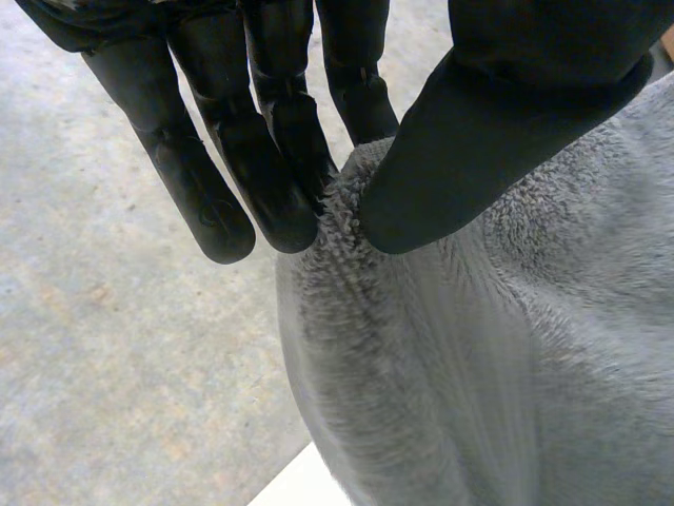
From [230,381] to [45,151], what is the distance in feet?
1.47

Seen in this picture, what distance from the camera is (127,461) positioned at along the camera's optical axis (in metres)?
0.61

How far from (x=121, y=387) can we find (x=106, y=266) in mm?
184

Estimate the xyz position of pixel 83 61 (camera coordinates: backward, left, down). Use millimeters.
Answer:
(-641, 398, -305)

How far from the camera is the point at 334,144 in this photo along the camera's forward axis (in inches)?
30.45

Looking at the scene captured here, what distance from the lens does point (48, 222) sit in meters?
0.60

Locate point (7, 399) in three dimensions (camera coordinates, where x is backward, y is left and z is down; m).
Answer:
(-0.568, 0.458, 0.198)

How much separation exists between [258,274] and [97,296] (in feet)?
0.80

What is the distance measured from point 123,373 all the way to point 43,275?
0.602ft

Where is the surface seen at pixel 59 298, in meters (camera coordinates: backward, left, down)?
(-0.600, 0.407, 0.062)

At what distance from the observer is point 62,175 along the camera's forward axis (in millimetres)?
614

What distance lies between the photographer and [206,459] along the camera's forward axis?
649 millimetres

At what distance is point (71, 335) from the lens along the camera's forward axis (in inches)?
23.64

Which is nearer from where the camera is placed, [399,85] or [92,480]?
[92,480]

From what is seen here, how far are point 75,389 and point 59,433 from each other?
0.205 feet

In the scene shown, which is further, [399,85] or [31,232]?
[399,85]

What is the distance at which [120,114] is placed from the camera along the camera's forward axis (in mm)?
650

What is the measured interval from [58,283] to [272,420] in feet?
1.28

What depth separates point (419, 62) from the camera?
851 millimetres

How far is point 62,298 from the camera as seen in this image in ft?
1.97
